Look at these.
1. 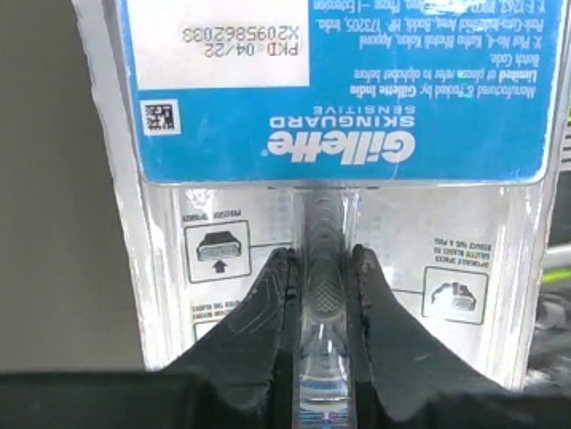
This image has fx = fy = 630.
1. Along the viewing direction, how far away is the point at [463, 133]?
Close to 11.7 cm.
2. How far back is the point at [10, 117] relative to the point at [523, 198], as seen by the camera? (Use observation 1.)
It's 8.3 cm deeper.
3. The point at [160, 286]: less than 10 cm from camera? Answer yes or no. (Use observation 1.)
No.
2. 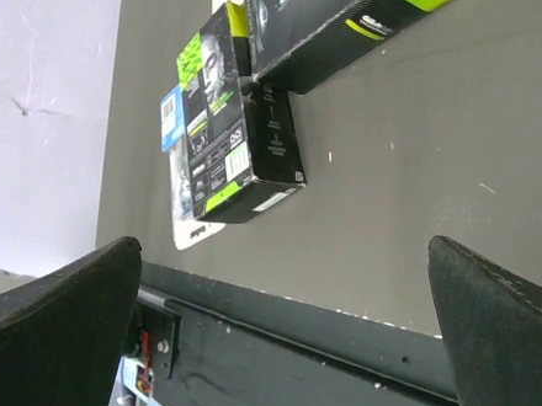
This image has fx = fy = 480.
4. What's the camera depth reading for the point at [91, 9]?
Somewhere near 87.9 cm.
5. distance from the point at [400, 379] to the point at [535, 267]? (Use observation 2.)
Estimated: 13.0 cm.
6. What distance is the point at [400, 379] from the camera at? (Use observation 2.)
33.2 cm or so.
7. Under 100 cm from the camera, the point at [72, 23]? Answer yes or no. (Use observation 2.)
Yes.
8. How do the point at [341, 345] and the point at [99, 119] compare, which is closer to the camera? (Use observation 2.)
The point at [341, 345], by the look of it.
